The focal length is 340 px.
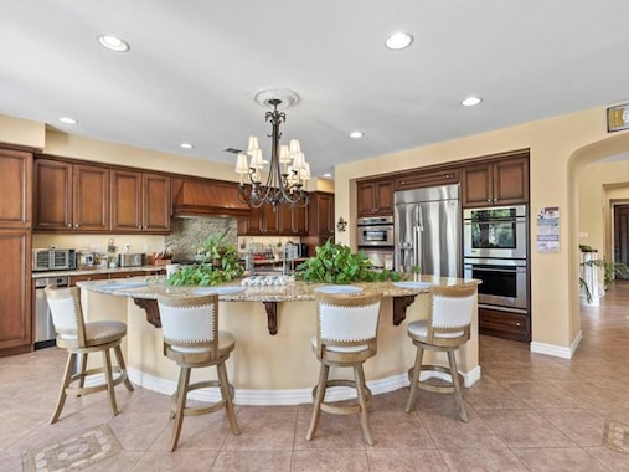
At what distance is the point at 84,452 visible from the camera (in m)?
2.11

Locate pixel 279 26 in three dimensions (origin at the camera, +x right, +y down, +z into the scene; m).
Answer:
(-0.22, -1.34, 2.18)

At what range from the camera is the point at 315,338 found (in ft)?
7.72

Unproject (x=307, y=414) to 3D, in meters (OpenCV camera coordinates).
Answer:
(-0.05, 1.31, 2.50)

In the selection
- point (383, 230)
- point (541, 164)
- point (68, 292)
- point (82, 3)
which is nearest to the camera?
point (82, 3)

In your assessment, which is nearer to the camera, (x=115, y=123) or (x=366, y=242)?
(x=115, y=123)

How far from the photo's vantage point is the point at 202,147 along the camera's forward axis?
5.02m

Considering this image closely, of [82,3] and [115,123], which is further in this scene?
[115,123]

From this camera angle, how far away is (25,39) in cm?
235

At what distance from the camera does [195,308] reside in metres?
2.08

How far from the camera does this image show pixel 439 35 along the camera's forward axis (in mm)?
2248

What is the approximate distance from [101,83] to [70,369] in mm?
2345

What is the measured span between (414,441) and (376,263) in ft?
12.0

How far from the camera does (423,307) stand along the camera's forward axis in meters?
3.05

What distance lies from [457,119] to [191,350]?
3572mm

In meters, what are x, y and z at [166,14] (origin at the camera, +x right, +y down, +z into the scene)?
(-0.89, -1.34, 2.07)

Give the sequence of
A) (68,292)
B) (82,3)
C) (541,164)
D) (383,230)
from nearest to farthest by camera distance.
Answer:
(82,3) → (68,292) → (541,164) → (383,230)

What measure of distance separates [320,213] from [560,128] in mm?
4761

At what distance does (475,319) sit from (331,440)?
1733 mm

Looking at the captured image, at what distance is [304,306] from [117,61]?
2.35 metres

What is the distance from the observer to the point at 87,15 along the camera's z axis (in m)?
2.09

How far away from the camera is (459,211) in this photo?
463cm

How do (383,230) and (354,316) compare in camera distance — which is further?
(383,230)
